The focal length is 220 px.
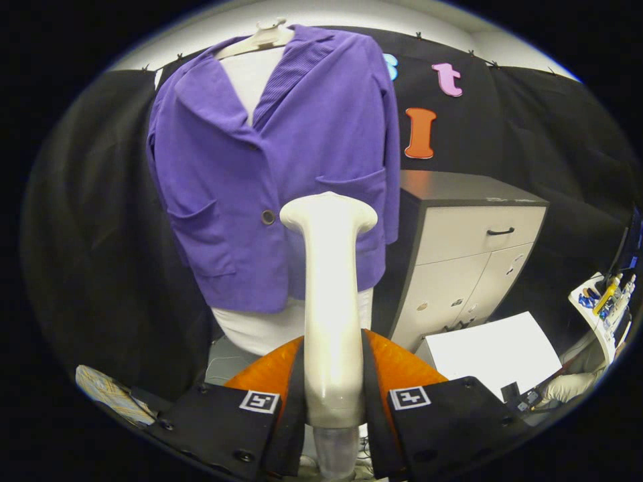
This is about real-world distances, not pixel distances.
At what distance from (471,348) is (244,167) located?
891 mm

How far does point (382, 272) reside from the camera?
1.451ft

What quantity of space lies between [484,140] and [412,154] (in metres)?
0.598

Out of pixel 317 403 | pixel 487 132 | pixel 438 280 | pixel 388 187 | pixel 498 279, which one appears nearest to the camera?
pixel 317 403

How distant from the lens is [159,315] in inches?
35.25

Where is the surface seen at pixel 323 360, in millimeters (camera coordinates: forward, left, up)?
(97, 0, -70)

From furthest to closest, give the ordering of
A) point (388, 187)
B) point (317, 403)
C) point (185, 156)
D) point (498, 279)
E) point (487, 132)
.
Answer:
point (487, 132) → point (498, 279) → point (388, 187) → point (185, 156) → point (317, 403)

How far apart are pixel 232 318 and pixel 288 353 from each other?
1.282ft

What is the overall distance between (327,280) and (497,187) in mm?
779

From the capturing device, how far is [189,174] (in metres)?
0.322

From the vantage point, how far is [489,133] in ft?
3.192

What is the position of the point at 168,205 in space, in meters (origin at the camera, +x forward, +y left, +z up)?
(0.330, 0.284, 0.079)

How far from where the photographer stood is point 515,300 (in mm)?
1070

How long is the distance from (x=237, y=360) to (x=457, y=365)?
135.7 cm

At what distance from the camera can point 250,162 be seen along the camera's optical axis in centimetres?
31.4

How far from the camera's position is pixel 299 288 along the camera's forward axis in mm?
404

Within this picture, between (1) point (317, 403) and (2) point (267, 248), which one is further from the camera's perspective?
(2) point (267, 248)

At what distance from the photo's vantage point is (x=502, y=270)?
1.850 ft

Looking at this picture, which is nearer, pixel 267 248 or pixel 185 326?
pixel 267 248

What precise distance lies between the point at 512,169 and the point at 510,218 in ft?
3.672

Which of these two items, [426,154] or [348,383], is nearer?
[348,383]

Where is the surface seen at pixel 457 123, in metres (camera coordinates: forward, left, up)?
(0.965, -0.813, 0.849)

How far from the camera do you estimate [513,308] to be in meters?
1.067
